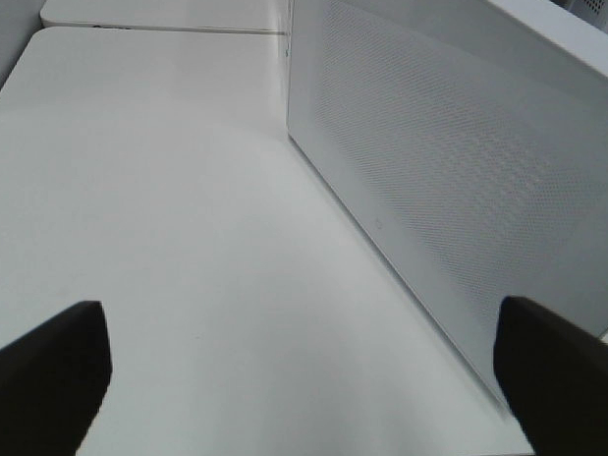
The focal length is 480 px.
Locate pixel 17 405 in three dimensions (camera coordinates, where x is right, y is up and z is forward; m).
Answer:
(-0.049, -0.030, 0.085)

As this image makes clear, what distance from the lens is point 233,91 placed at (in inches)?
23.23

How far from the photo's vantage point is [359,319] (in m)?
0.400

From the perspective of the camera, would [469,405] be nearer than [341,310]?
Yes

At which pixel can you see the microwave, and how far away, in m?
(466,170), 0.307 m

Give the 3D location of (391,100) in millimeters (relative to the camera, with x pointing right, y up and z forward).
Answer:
(64, 93, 350)

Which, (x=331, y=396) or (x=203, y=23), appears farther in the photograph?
(x=203, y=23)

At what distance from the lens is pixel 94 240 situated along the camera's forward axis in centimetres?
44.1

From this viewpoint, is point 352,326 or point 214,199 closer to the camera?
point 352,326

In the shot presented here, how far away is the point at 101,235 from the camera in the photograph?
0.445 meters

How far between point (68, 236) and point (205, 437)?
0.736 ft

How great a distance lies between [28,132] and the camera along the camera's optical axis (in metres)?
0.529

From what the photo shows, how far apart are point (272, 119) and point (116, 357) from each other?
0.310 meters

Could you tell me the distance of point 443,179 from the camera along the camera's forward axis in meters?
0.329

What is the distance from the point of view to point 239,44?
659 millimetres

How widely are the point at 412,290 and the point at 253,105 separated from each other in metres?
0.296

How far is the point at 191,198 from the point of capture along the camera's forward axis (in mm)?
478

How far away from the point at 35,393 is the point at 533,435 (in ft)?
0.332
